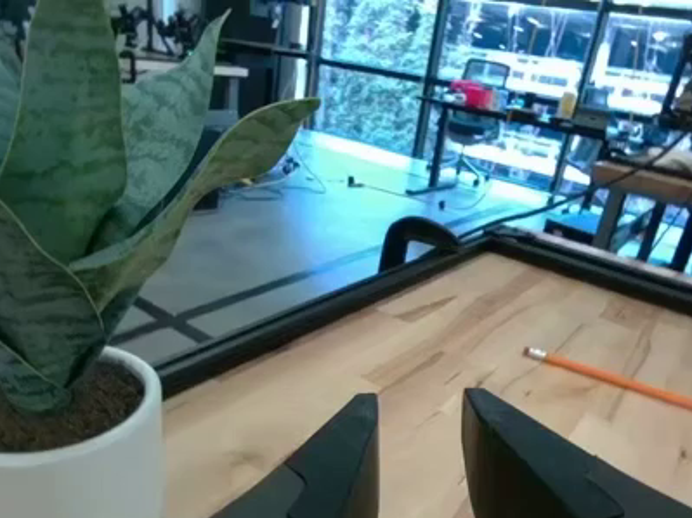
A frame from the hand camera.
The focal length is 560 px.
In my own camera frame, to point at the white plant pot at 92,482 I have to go down.
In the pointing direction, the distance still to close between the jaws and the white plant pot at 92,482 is 3.5 inches.
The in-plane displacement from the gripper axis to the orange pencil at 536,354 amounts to 5.7 inches right and 6.0 inches down.
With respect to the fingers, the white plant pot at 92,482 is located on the left.
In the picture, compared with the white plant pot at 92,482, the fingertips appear higher.
